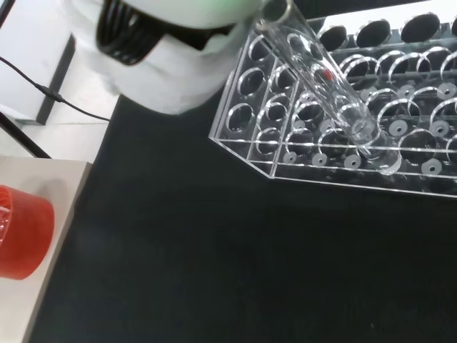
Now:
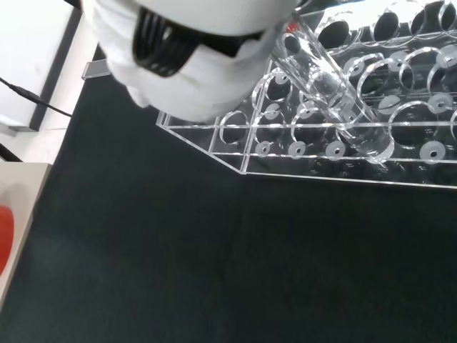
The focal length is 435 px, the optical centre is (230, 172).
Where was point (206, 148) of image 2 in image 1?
[245, 157]
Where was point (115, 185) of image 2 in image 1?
[154, 183]
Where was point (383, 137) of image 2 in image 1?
[393, 154]
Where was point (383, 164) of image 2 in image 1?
[391, 176]
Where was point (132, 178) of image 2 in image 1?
[170, 178]
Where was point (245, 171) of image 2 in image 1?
[274, 176]
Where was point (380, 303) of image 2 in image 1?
[386, 285]
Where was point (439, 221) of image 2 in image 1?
[435, 222]
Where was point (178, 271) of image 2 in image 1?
[214, 258]
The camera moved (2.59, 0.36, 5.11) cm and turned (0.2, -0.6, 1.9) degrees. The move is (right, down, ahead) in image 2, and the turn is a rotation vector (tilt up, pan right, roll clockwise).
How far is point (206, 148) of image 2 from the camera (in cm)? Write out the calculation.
Match in image 1: (245, 157)
Lens distortion: small
With the camera's turn undone = (245, 157) rotated by (-0.2, 0.6, -1.9) degrees = (249, 158)
Disparity in x = 249 - 206 = 43 px
Pixels from centre = 249 - 230 = 19 px
Depth = (focal length * move right - pixels from centre * move ahead) / disparity = (435 * 2.59 - 19 * 5.11) / 43 = (1126.65 - 97.09) / 43 = 1029.56 / 43 = 23.9 cm
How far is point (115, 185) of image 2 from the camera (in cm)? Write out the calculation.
Match in image 1: (154, 183)
Lens distortion: small
With the camera's turn undone = (154, 183) rotated by (-0.2, 0.6, -1.9) degrees = (159, 187)
Disparity in x = 159 - 115 = 44 px
Pixels from centre = 159 - 230 = -71 px
Depth = (focal length * move right - pixels from centre * move ahead) / disparity = (435 * 2.59 - (-71) * 5.11) / 44 = (1126.65 - (-362.81)) / 44 = 1489.46 / 44 = 33.9 cm
